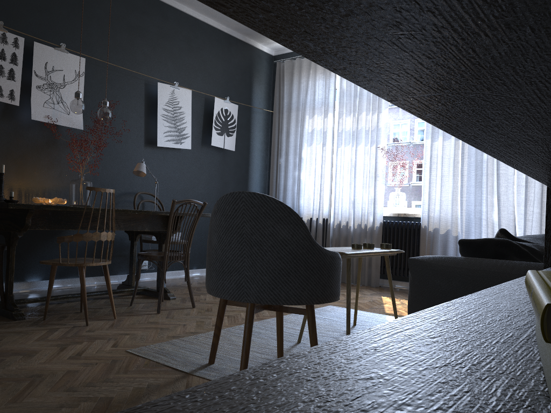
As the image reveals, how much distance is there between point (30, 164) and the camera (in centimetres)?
401

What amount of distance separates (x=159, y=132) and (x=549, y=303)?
500cm

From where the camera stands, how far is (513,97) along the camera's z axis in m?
0.39

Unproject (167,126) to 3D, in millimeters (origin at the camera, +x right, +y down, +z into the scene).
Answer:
(-1137, -923, 5029)

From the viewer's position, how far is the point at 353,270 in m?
5.44

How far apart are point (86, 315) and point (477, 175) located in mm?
3704

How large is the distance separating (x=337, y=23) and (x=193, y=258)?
5.37 m

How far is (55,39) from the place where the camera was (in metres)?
4.15

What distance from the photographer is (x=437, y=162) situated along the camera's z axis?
494cm

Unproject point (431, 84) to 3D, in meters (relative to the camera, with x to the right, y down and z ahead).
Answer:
(0.12, -0.10, 0.37)

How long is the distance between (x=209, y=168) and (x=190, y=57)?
126 centimetres

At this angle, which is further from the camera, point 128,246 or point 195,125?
point 195,125

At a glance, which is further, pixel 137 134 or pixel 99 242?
pixel 137 134

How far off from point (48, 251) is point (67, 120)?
45.6 inches

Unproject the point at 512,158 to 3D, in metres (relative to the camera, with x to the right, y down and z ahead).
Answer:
(0.36, -0.08, 0.73)

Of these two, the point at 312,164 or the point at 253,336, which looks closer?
the point at 253,336

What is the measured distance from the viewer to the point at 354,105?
551cm

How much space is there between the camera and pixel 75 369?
2.10 metres

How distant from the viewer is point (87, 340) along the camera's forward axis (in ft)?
8.45

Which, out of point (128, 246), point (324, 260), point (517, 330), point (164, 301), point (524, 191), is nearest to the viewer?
point (517, 330)

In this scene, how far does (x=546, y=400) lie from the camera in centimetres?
25

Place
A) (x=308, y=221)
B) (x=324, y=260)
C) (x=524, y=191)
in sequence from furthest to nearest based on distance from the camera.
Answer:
(x=308, y=221), (x=524, y=191), (x=324, y=260)

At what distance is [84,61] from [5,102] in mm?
781
